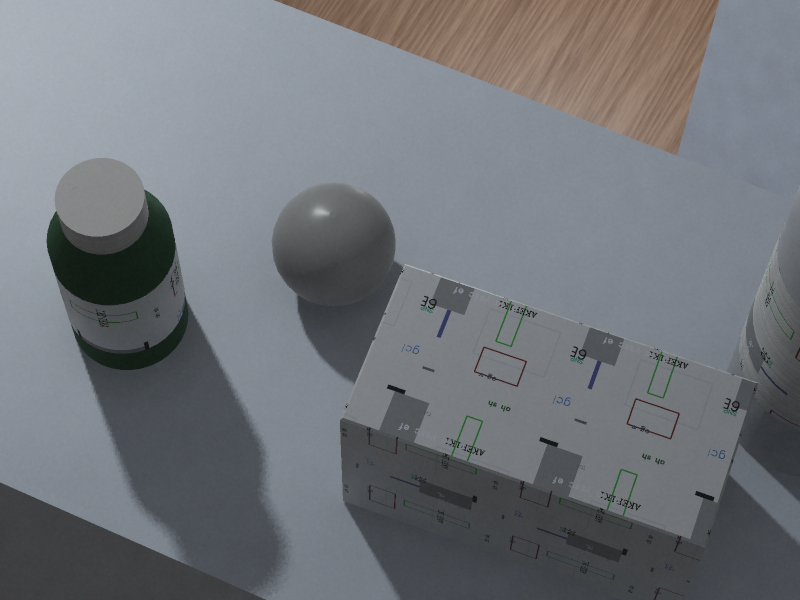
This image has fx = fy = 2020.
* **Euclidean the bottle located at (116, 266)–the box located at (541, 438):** 155 millimetres
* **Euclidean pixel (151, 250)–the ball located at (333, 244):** 70 millimetres
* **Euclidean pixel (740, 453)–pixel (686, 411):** 86 millimetres
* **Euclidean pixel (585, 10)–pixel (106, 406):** 843 millimetres
